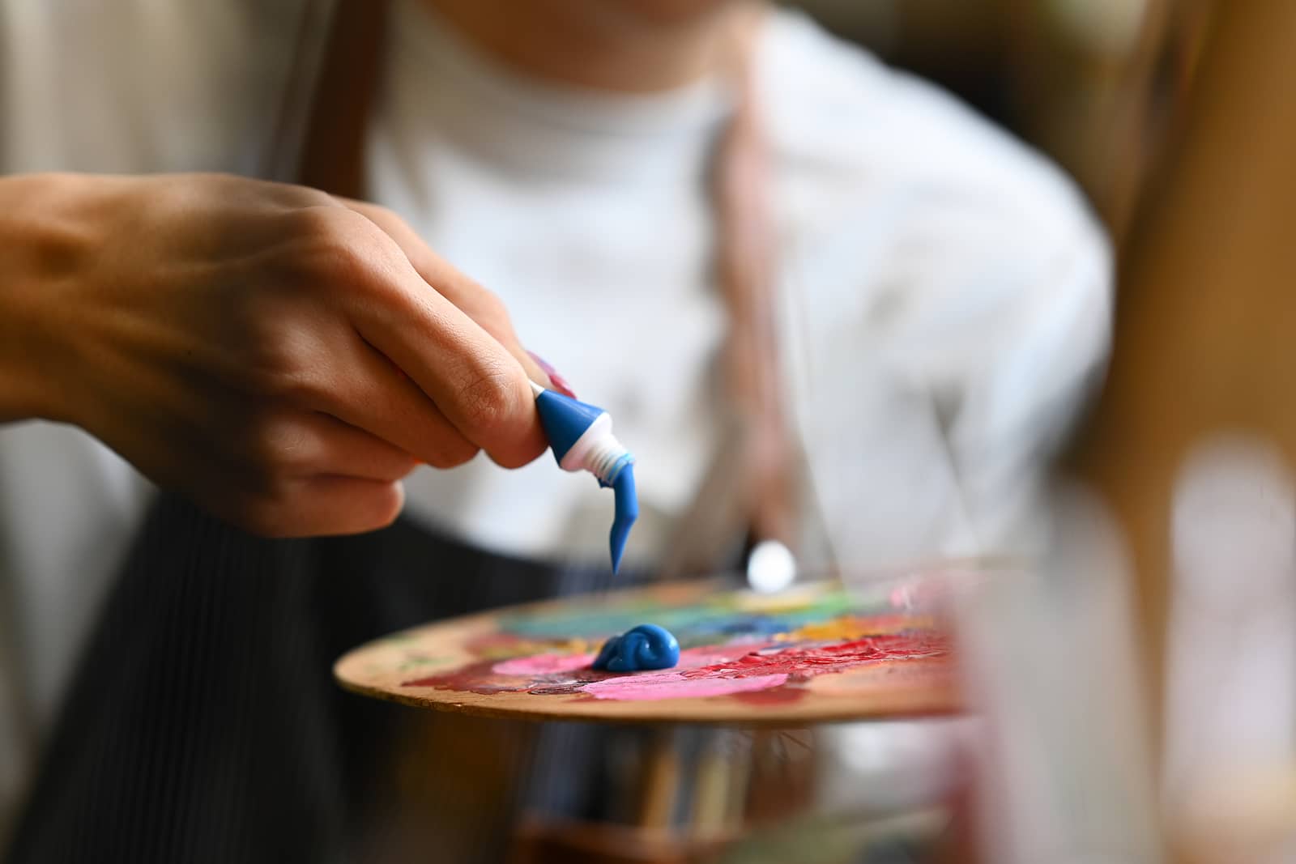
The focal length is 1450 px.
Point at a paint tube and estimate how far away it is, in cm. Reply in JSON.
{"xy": [591, 455], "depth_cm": 43.5}
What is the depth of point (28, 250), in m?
0.44
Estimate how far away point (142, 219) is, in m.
0.43
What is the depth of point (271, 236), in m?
0.41
